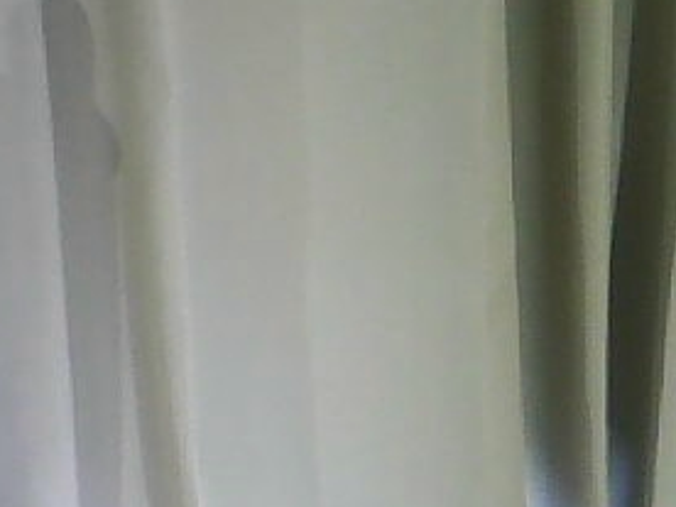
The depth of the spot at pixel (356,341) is 86.2 cm.
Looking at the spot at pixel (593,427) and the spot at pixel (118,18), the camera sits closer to the spot at pixel (118,18).
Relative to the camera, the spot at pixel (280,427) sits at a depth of 88.0 cm.
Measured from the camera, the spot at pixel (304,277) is 84.5 cm away.
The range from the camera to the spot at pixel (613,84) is 86.5 cm.
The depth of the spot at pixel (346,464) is 88.9 cm.
